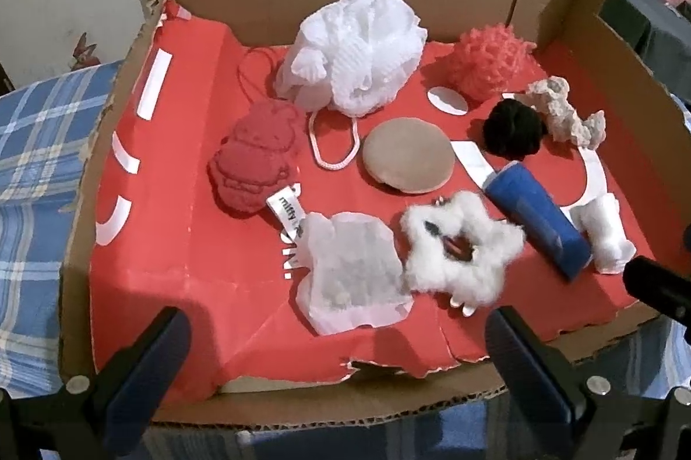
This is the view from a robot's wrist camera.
Input: Estimate the camera's range to the red plush.
Output: about 0.168 m
Input: Is the white pouch nearer to the camera than the white bath pouf, or the other way round?
Output: the white pouch
Input: how wide would u say the white pouch is
Output: about 0.044 m
Input: nearer the camera? the white fluffy scrunchie or the cardboard tray
Output: the cardboard tray
Input: I want to know how far the red plush at (255, 165) is from the cardboard tray at (74, 269).
Output: about 0.096 m
Input: Next, the distance between the white pouch at (351, 269) and the white bath pouf at (354, 60).
Output: about 0.113 m
